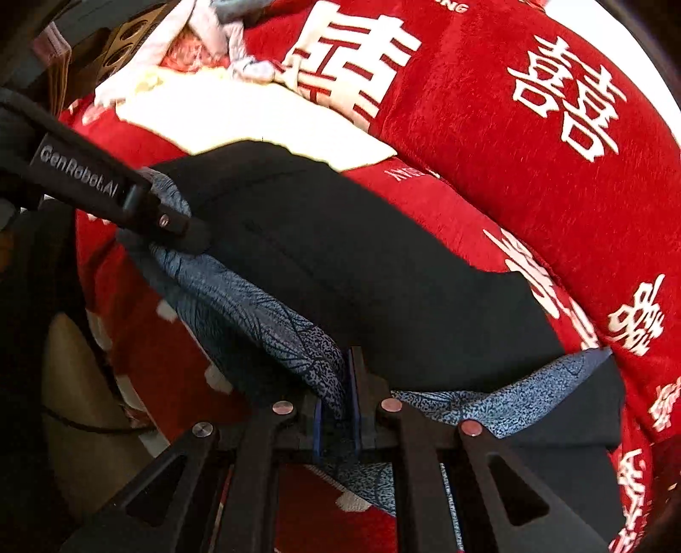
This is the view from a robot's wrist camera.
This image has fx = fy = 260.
The spot at pixel (465, 298) — depth? Report lengths in centimeters. Roughly is fine. 17
how far away is the spot at pixel (459, 273) from the camera in this shot
Report lengths in centimeters. Roughly is fine. 18
Compute the norm of the vector from the spot at pixel (320, 449) to the spot at pixel (245, 112). Report lengths in centimeters. Roughly is fine. 46
So how far away from us is the spot at pixel (463, 225) in this picture? Report lengths in centimeters. Roughly is fine. 32
